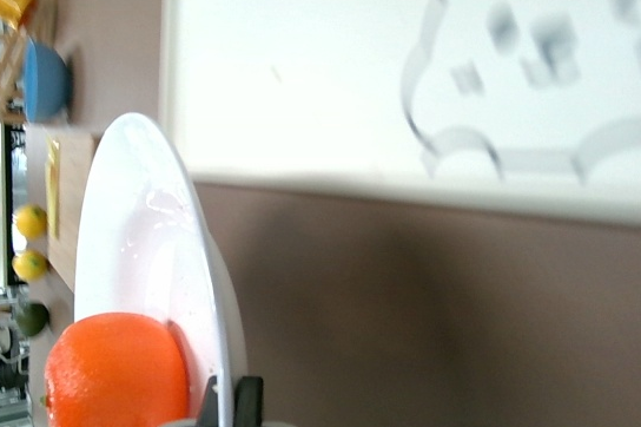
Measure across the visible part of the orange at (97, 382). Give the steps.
Physical span ≈ 6.5 cm
Edge pixels: (45, 383), (187, 381)
Apparent span = sqrt((187 - 45)^2 + (383 - 381)^2) = 142 px
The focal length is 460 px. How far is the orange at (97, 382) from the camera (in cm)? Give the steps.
Distance = focal length * physical span / apparent span = 460 * 6.5 / 142 = 21.1 cm
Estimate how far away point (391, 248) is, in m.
0.205
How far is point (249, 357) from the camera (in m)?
0.306
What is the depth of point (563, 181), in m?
0.144
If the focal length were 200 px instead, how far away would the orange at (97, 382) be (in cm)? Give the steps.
Distance = focal length * physical span / apparent span = 200 * 6.5 / 142 = 9.2 cm
